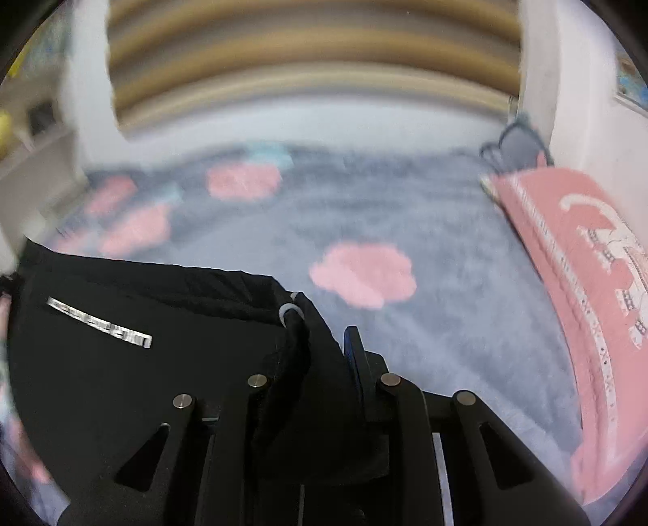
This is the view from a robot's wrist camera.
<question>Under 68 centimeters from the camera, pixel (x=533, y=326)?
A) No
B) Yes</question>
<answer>B</answer>
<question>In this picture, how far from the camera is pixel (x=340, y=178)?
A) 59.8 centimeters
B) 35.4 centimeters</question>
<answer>A</answer>
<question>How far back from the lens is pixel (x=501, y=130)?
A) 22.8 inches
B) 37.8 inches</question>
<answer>A</answer>
